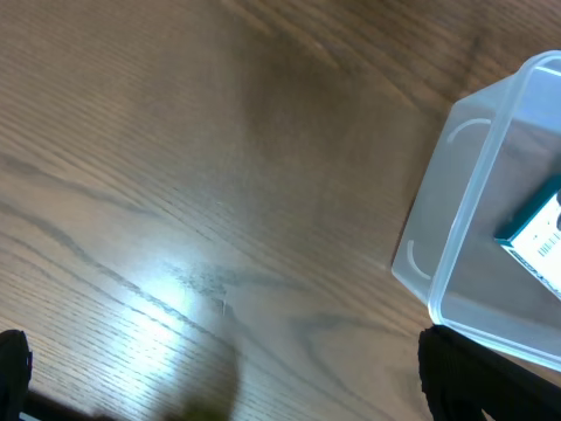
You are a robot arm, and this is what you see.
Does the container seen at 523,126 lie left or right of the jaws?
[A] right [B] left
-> A
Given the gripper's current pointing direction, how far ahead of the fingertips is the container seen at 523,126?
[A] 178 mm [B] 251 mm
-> B
